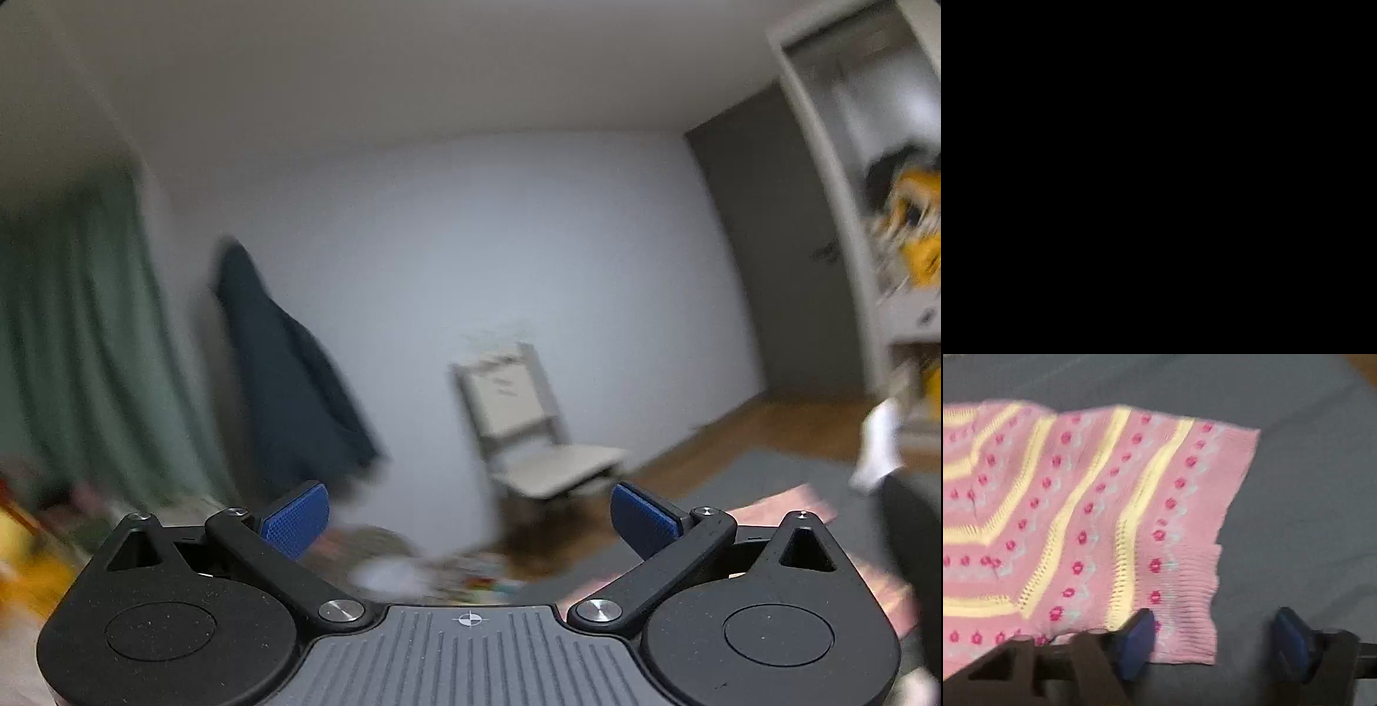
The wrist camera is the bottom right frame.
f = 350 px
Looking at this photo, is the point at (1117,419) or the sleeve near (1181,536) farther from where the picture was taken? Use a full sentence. Given the point at (1117,419) and the sleeve near (1181,536), the farther one from the lens is the point at (1117,419).
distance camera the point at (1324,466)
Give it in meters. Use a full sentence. The point at (1324,466) has a depth from the camera of 0.248 m.
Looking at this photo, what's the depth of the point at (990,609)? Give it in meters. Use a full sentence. Relative to the camera, the point at (990,609) sits at a depth of 0.176 m.
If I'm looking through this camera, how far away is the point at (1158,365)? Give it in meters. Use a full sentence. The photo places the point at (1158,365) at a depth of 0.316 m.
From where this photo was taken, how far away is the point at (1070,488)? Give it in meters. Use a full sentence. In this image, the depth of the point at (1070,488) is roughly 0.225 m.
